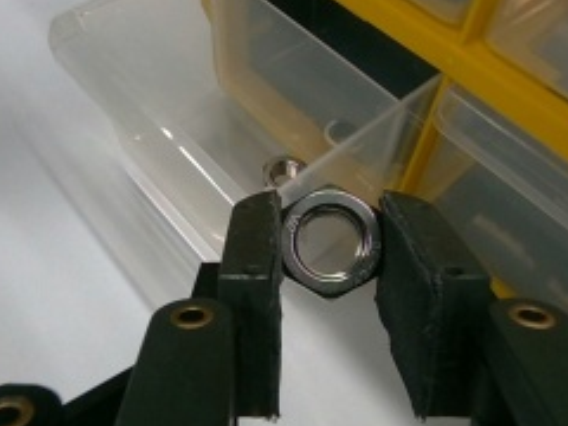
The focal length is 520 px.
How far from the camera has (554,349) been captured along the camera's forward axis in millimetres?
62

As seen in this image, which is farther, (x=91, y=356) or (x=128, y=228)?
(x=128, y=228)

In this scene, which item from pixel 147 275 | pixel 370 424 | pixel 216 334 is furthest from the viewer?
pixel 147 275

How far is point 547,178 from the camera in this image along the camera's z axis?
0.535 ft

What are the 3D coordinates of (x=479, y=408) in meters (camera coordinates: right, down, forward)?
(0.028, 0.028, 0.073)

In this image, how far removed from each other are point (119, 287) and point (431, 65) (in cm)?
16.9

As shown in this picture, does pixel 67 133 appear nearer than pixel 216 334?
No

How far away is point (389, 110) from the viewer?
173mm

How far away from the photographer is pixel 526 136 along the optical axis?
0.17m

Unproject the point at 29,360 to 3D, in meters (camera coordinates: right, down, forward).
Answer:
(-0.111, 0.064, 0.223)

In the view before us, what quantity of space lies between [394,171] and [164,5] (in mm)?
124

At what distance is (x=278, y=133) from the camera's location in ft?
0.89

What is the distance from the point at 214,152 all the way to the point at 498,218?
155mm

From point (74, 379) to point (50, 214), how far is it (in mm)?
89

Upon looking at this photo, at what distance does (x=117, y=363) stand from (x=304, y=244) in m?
0.16

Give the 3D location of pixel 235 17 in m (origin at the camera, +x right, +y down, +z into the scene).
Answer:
(-0.022, -0.089, 0.231)

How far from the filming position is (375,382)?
22.4 cm

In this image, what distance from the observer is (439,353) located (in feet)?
0.24

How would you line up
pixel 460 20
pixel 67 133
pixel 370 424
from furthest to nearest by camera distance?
pixel 67 133 > pixel 370 424 > pixel 460 20

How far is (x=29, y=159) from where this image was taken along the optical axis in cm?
28.2

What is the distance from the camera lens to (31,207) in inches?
10.45

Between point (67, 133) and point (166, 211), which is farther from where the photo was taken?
point (67, 133)
